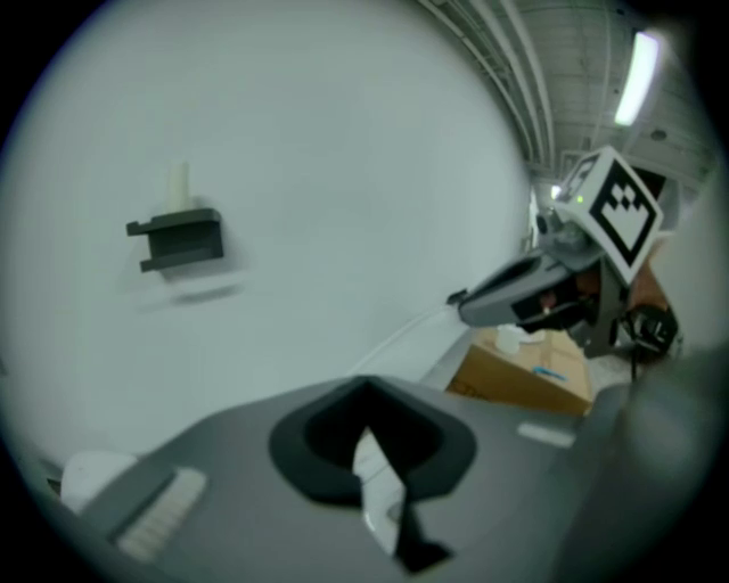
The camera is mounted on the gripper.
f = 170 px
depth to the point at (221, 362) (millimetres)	354
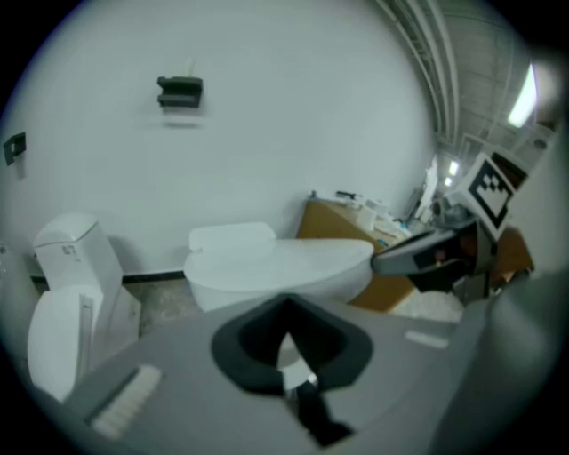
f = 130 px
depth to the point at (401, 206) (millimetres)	2135
